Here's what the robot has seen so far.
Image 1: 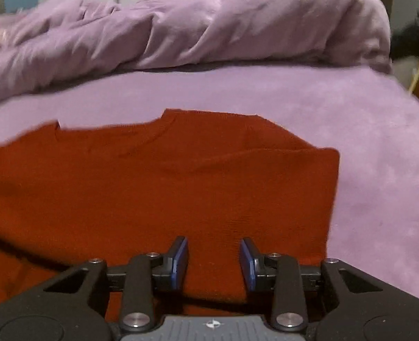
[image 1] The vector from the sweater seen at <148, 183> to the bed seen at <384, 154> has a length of 9.9 inches.
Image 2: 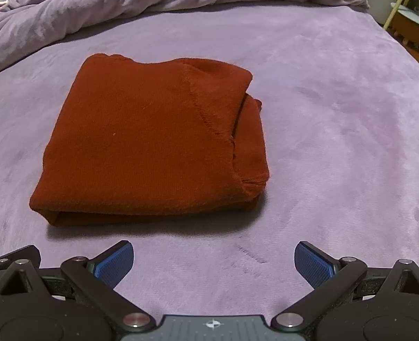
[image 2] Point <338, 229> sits 8.9 inches from the camera.
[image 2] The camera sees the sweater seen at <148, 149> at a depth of 9.5 inches.
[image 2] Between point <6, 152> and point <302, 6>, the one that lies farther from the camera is point <302, 6>.
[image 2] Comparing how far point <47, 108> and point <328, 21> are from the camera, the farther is point <328, 21>.
